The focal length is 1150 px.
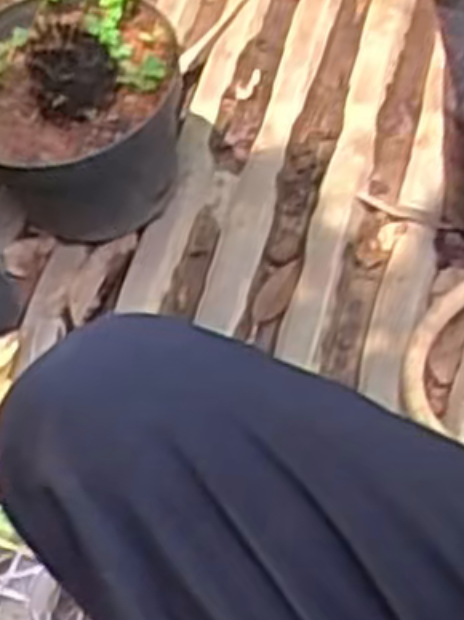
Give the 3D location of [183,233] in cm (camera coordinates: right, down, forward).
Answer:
(-4.6, -7.2, 110.5)

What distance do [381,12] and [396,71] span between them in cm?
7.9

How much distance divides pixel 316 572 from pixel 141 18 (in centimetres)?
72.1

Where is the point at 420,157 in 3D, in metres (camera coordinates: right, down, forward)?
(0.180, -0.144, 1.107)

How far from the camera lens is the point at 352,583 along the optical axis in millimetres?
446

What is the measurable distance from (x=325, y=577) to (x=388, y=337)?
553 millimetres

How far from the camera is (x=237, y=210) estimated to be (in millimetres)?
1114

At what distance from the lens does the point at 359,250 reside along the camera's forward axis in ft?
3.50

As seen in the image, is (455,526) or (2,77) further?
(2,77)

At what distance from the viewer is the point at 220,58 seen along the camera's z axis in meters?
1.24

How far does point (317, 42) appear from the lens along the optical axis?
1.23 m

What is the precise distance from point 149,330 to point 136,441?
0.07 meters

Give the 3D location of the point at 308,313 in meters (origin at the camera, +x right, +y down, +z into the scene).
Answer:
(0.069, 0.003, 1.044)

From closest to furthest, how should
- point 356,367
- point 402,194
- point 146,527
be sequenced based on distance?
point 146,527 → point 356,367 → point 402,194

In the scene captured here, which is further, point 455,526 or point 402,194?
point 402,194

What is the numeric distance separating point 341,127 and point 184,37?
0.22 meters

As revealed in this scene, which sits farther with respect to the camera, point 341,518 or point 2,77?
point 2,77

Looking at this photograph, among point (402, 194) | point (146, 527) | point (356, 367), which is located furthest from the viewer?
point (402, 194)

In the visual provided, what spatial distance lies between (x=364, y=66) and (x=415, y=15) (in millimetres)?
109

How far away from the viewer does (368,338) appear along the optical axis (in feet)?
3.29

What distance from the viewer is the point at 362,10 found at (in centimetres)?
126.0

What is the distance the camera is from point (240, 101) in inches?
47.15

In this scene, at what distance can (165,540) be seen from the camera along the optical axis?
0.44m
